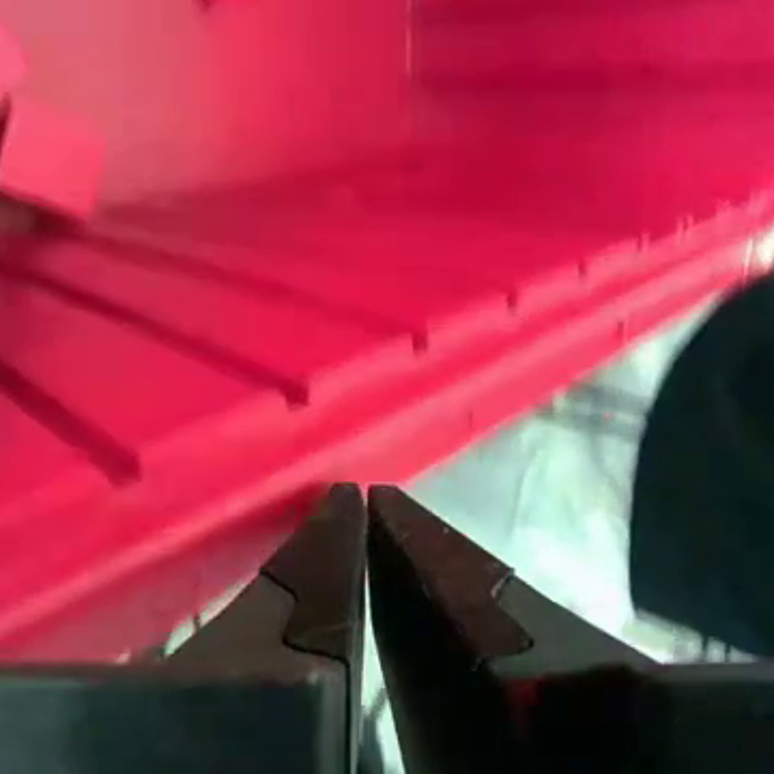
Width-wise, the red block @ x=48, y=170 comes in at 1 inch.
